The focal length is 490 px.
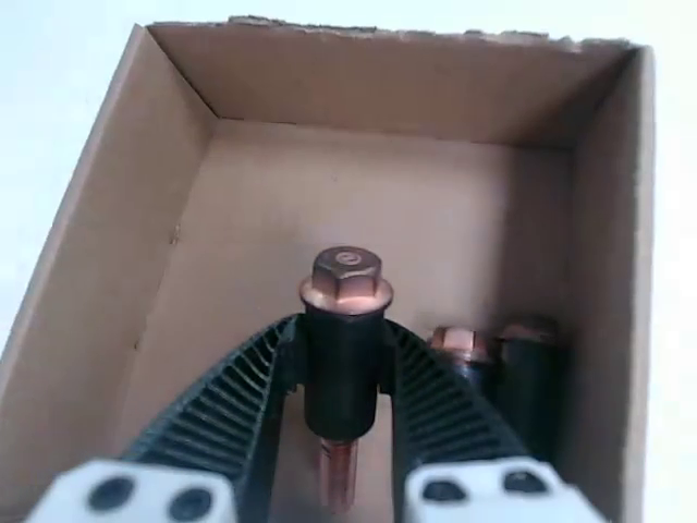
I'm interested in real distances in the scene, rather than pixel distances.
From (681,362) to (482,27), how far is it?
14.5cm

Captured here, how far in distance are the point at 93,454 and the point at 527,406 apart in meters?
0.139

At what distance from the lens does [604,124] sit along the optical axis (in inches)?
5.87

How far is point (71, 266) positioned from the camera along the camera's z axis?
0.151m

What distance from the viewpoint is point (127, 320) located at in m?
0.174

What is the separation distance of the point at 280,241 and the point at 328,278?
0.071 metres

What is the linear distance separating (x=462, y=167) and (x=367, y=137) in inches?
1.53

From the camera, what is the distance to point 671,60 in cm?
18.3

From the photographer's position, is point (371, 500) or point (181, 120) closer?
point (371, 500)

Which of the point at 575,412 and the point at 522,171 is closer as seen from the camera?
the point at 575,412

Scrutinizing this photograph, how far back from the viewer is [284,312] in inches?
6.86

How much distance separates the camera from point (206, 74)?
0.185 m

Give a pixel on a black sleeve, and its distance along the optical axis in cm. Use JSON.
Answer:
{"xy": [340, 381], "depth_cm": 12.4}

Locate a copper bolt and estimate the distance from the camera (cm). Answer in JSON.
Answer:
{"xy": [346, 278], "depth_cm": 11.5}

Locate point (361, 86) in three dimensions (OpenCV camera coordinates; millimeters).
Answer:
(1, -61, 171)

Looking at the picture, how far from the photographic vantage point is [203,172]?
201 mm

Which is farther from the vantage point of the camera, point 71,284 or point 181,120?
point 181,120

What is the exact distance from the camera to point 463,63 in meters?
0.150

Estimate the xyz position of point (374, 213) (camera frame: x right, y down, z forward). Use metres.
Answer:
(0.006, -0.018, 0.181)
